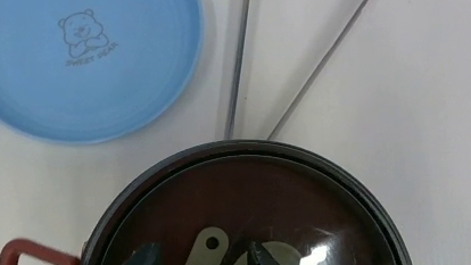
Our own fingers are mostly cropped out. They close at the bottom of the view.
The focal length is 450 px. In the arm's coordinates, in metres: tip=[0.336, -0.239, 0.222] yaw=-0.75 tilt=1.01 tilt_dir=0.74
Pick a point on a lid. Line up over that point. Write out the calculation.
Lid: pixel (220, 199)
Spot straight below the gripper: (191, 255)
Offset right in the picture ~ 0.011 m
Offset up in the picture ~ 0.023 m
Picture right, in the arm's axes = (cos(yaw), sin(yaw)) = (cos(-0.75), sin(-0.75)) = (0.732, -0.682)
Picture up, in the arm's axes = (-sin(yaw), cos(yaw)) = (0.682, 0.732)
Move = offset right * picture right + offset up * picture up = 0.011 * (0.732, -0.682) + 0.023 * (0.682, 0.732) = (0.024, 0.009) m
New position = tip + move = (0.336, -0.239) + (0.024, 0.009) = (0.360, -0.230) m
Distance to move = sqrt(0.024**2 + 0.009**2) = 0.026 m
Lined up before the move (within 0.02 m)? 0.026 >= 0.02, so no
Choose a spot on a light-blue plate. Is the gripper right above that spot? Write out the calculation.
Light-blue plate: pixel (73, 21)
Spot straight below the gripper: (191, 255)
Offset right in the picture ~ -0.083 m
Offset up in the picture ~ 0.192 m
Picture right, in the arm's axes = (cos(yaw), sin(yaw)) = (cos(-0.75), sin(-0.75)) = (0.732, -0.682)
Picture up, in the arm's axes = (-sin(yaw), cos(yaw)) = (0.682, 0.732)
Move = offset right * picture right + offset up * picture up = -0.083 * (0.732, -0.682) + 0.192 * (0.682, 0.732) = (0.070, 0.197) m
New position = tip + move = (0.336, -0.239) + (0.070, 0.197) = (0.406, -0.042) m
Distance to move = sqrt(0.070**2 + 0.197**2) = 0.209 m
Lined up (within 0.02 m)? 0.209 >= 0.02, so no
